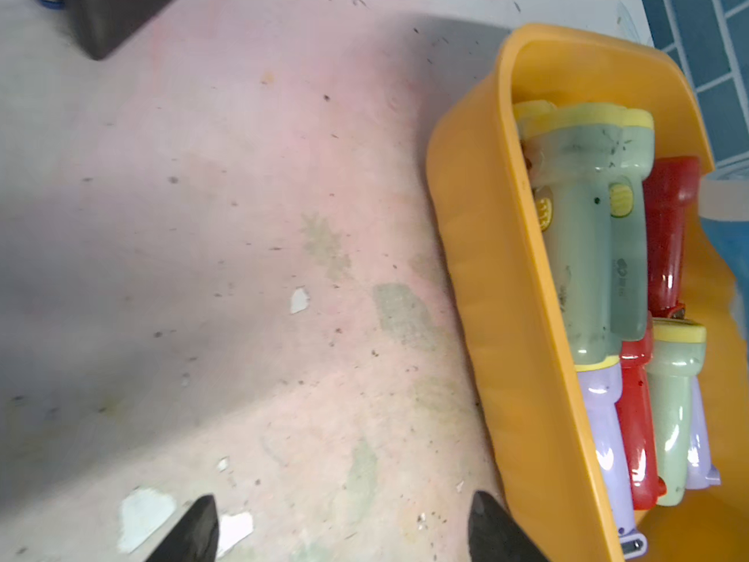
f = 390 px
Looking down the gripper's axis, how far ahead of the tips is the yellow tray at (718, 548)?
=> 10.8 cm
Does the hand have to go higher or lower in its camera image to point at the yellow tray?
=> down
Which way is the yellow tray from the gripper, left or right?
=> right
